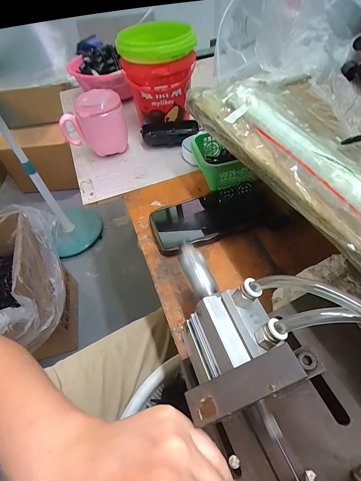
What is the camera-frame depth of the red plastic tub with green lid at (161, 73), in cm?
48.6
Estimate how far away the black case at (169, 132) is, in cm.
49.0
